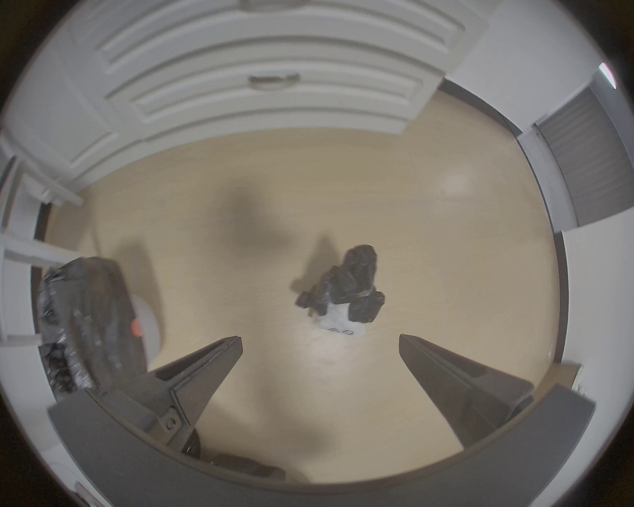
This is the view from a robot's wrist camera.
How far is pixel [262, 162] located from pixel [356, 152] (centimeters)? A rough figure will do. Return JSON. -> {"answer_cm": 26}
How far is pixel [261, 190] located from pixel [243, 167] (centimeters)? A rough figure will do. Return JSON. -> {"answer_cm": 9}
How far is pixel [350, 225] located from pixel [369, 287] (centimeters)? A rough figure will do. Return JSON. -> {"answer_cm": 21}
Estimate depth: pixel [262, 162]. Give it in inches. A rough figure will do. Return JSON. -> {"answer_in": 16}
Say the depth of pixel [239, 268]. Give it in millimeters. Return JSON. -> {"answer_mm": 346}
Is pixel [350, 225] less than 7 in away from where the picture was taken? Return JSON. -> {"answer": false}
